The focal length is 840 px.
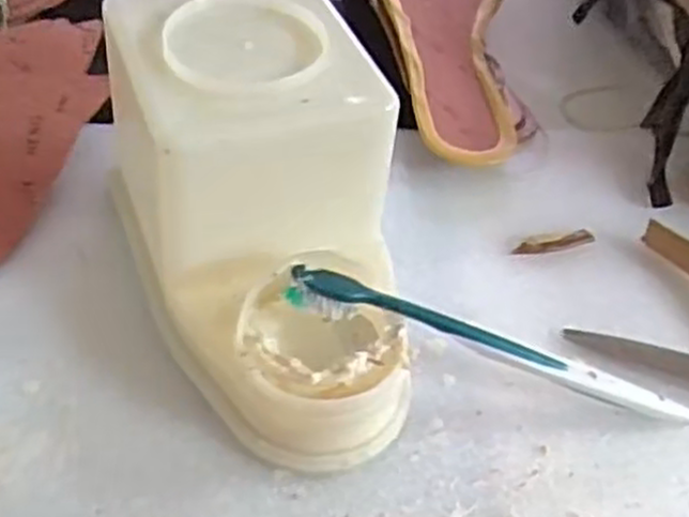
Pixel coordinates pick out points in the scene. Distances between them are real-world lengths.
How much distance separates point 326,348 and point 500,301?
10.2cm

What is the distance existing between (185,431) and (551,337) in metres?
0.17

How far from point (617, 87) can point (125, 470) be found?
1.298ft

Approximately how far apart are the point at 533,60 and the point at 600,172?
13.2 cm

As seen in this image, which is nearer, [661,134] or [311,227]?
[311,227]

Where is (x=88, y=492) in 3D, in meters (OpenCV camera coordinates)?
(-0.098, 0.090, 0.323)

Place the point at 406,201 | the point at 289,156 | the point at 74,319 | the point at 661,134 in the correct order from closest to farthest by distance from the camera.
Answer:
the point at 289,156 → the point at 74,319 → the point at 406,201 → the point at 661,134

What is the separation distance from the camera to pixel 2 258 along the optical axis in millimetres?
393

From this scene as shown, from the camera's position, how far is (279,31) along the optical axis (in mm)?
350

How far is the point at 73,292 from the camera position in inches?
15.15

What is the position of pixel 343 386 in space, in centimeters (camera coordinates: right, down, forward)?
(0.0, 5.0, 32.8)

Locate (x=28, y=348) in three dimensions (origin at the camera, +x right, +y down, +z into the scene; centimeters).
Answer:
(-13.7, 3.9, 36.3)

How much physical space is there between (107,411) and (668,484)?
9.23 inches

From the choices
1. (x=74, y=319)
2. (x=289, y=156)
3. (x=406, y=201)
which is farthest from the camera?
(x=406, y=201)

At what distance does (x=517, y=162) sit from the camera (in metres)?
0.48

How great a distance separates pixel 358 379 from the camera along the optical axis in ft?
1.08

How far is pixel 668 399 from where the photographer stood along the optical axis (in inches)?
14.68

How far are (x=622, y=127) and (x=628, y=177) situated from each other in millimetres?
45

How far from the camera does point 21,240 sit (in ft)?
1.31

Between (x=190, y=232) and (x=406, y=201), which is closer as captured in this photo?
(x=190, y=232)

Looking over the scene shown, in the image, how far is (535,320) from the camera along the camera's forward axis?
0.40 meters

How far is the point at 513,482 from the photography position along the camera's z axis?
1.133 feet

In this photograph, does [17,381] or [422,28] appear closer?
[17,381]
